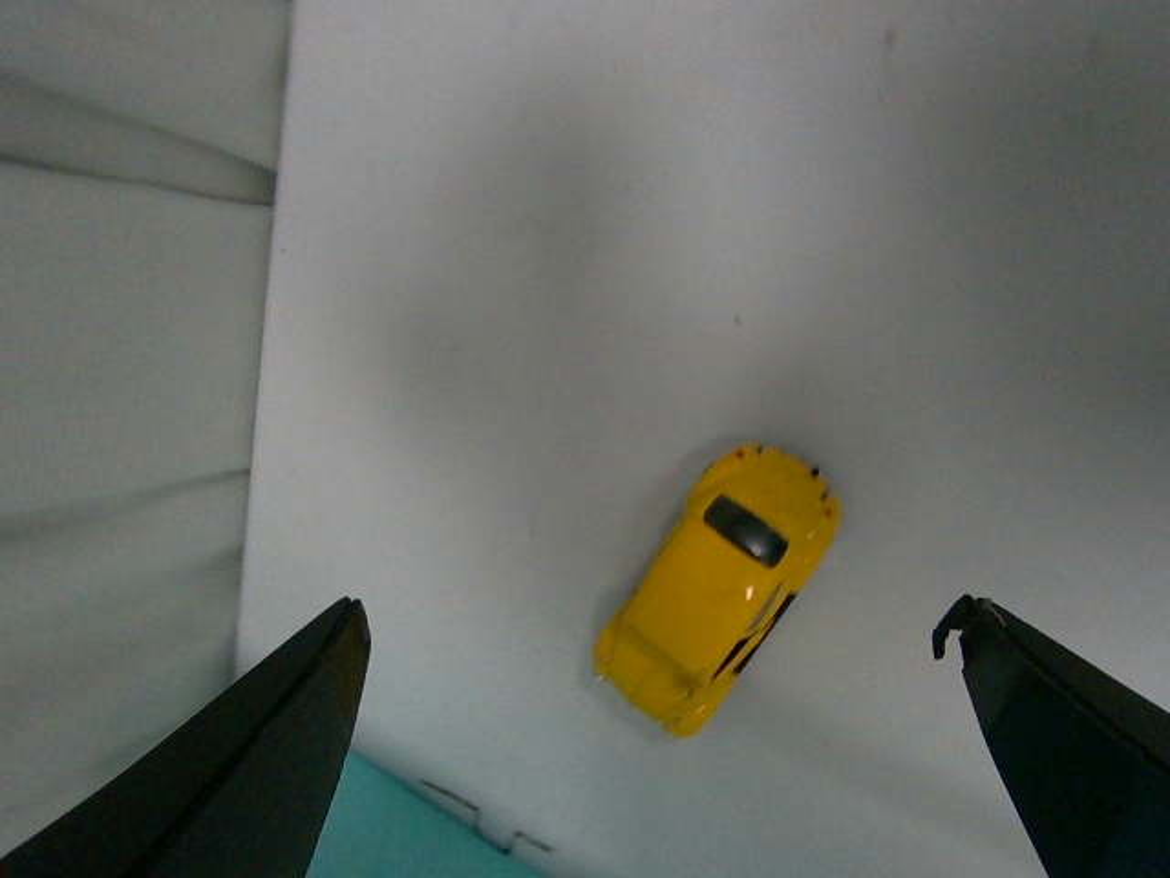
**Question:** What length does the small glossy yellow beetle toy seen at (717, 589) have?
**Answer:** 10.0cm end to end.

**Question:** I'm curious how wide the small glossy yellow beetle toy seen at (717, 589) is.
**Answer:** Looks like 4.3cm.

